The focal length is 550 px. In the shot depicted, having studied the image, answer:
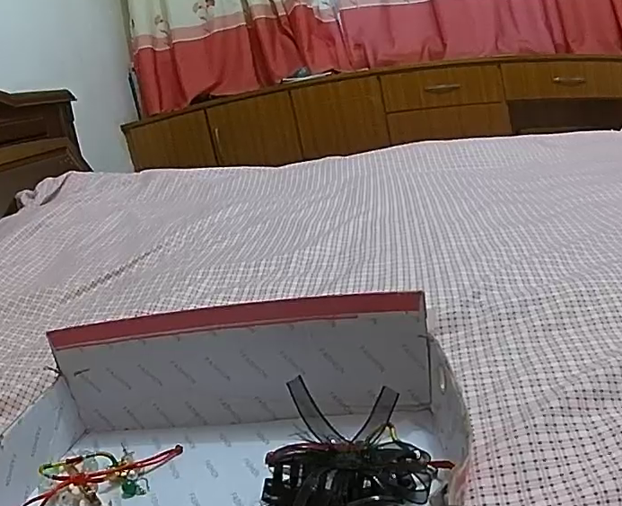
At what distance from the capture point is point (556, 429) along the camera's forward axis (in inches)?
11.14

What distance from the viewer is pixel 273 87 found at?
7.530ft

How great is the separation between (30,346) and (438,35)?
2382 millimetres

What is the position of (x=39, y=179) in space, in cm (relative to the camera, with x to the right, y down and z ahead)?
(-80.9, -25.6, 152.5)

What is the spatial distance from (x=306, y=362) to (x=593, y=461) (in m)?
0.19

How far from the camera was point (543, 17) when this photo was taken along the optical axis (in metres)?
2.34

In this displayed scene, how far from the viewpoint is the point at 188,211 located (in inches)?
42.39

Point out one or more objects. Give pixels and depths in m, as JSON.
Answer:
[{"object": "wooden cabinet", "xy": [494, 105], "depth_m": 2.181}]

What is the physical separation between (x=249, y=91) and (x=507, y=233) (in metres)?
1.89

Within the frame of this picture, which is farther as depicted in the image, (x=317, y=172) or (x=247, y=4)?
(x=247, y=4)

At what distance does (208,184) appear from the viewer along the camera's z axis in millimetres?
1271

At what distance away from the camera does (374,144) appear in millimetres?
2277

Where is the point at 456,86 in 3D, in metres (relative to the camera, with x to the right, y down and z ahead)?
(0.605, -0.715, 2.193)

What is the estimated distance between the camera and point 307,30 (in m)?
2.35

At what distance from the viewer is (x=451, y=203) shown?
80.1cm

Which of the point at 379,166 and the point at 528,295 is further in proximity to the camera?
the point at 379,166

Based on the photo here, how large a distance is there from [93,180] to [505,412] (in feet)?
4.26

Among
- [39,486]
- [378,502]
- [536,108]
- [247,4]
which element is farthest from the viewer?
[247,4]
